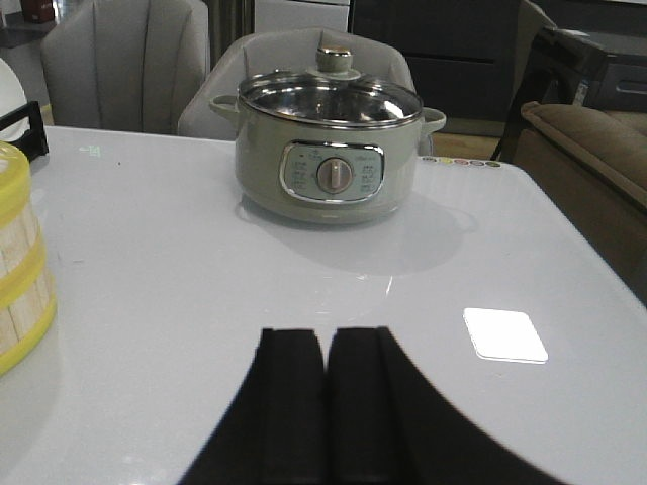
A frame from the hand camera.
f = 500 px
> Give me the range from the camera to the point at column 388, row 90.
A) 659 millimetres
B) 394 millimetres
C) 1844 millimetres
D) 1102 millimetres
A)
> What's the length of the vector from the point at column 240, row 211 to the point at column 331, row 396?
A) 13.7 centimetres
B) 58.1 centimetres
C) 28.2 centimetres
B)
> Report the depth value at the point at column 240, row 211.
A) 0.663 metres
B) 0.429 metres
A)
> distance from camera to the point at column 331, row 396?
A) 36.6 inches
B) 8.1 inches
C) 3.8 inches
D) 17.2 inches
C)
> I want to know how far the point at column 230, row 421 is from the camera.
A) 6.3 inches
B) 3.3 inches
B)
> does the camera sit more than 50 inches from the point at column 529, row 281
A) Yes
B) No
B)
